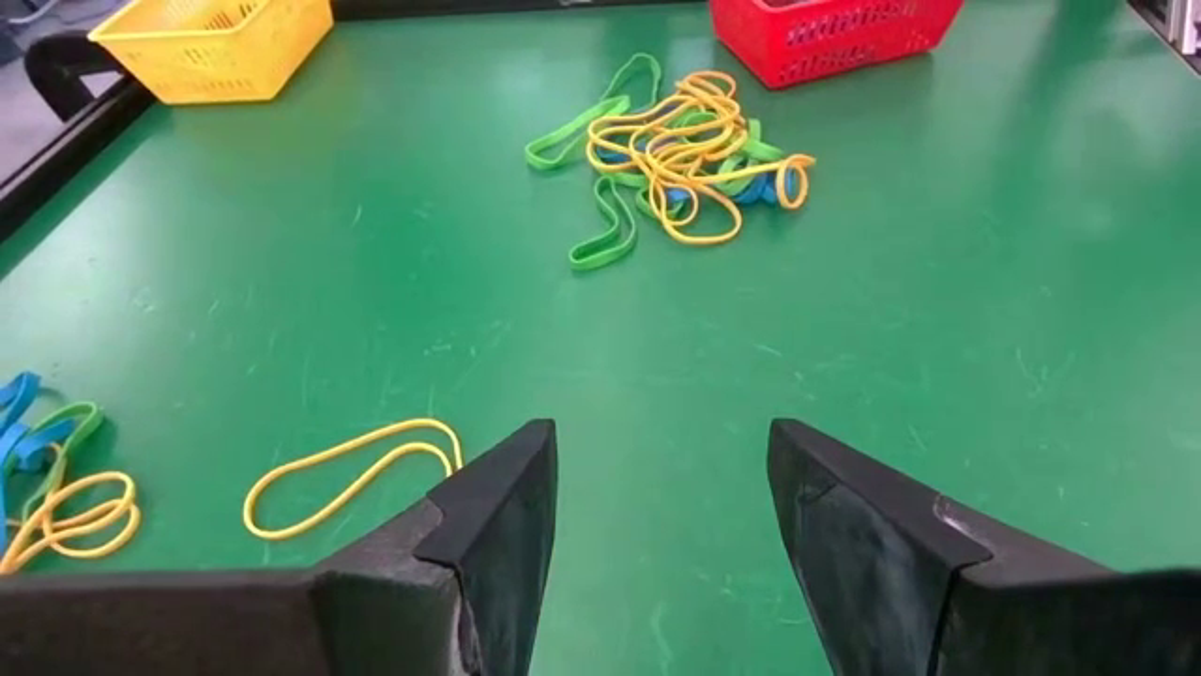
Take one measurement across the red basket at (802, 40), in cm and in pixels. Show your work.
True span ≈ 13.7 cm
Edges: (725, 44), (937, 44)
Span in the image = 937 - 725 = 212 px
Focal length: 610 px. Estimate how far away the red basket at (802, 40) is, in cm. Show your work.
Distance = focal length · true span / span in the image = 610 · 13.7 / 212 = 39.4 cm
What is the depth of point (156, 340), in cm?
30.0
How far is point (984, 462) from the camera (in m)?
0.221
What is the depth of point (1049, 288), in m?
0.270
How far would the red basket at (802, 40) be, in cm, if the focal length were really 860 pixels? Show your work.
Distance = focal length · true span / span in the image = 860 · 13.7 / 212 = 55.6 cm
